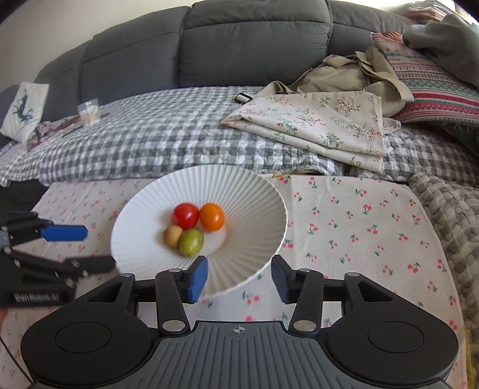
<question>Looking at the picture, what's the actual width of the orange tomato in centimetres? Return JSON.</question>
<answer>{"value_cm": 3.0}</answer>
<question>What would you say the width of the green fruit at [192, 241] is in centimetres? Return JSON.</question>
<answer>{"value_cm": 2.6}</answer>
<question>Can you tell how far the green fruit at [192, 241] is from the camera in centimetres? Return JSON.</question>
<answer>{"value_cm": 24.3}</answer>
